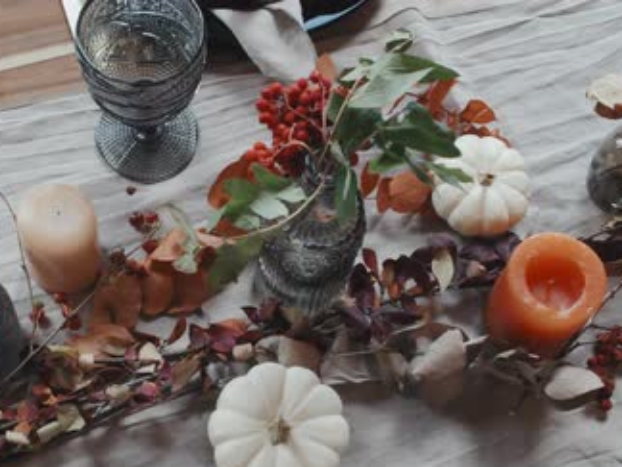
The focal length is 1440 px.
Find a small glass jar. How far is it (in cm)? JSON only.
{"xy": [313, 252], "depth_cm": 91.0}
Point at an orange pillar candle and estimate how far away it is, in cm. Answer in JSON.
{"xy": [546, 293], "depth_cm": 91.9}
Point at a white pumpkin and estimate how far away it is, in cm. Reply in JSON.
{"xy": [277, 433], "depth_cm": 88.3}
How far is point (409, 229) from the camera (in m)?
1.00
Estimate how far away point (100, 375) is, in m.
0.94
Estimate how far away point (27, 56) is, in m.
1.06
